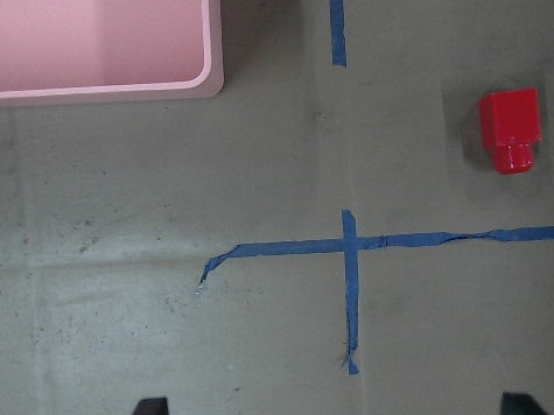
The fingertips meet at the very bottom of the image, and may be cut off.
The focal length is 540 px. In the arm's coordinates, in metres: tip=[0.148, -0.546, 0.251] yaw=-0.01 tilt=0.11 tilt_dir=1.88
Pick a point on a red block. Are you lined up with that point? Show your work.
Red block: at (511, 115)
Going straight down, the gripper lands at: (320, 284)
Gap right in the picture ≈ 0.132 m
Gap up in the picture ≈ 0.119 m
Picture right, in the arm's axes = (cos(yaw), sin(yaw)) = (cos(-0.01), sin(-0.01)) = (1.000, -0.010)
Picture up, in the arm's axes = (-sin(yaw), cos(yaw)) = (0.010, 1.000)
Move = gap right × picture right + gap up × picture up = 0.132 × (1.000, -0.010) + 0.119 × (0.010, 1.000) = (0.133, 0.118) m
Target = tip + move = (0.148, -0.546) + (0.133, 0.118) = (0.281, -0.428) m
Distance to move = √(0.133² + 0.118²) = 0.178 m
Lined up (within 0.02 m)? 0.178 ≥ 0.02, so no
